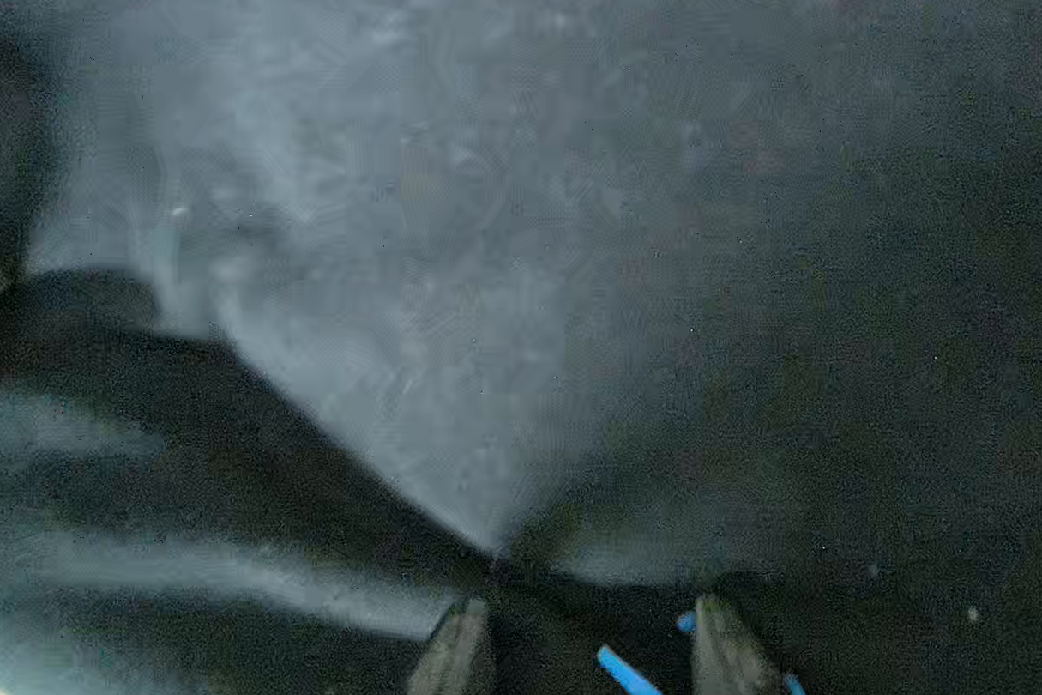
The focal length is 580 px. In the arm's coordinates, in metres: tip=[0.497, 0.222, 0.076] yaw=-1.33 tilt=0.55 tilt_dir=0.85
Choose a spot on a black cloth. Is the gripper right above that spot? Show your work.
Black cloth: pixel (572, 118)
Where the gripper would land: (588, 618)
Gap right in the image ≈ -0.006 m
Gap up in the image ≈ 0.079 m
Image right, in the arm's axes = (cos(yaw), sin(yaw)) = (cos(-1.33), sin(-1.33)) = (0.238, -0.971)
Image up, in the arm's axes = (-sin(yaw), cos(yaw)) = (0.971, 0.238)
Move = gap right × image right + gap up × image up = -0.006 × (0.238, -0.971) + 0.079 × (0.971, 0.238) = (0.075, 0.025) m
Goal = tip + move = (0.497, 0.222) + (0.075, 0.025) = (0.572, 0.247) m
Length of the move = √(0.075² + 0.025²) = 0.079 m
Lined up (within 0.02 m)? 0.079 ≥ 0.02, so no
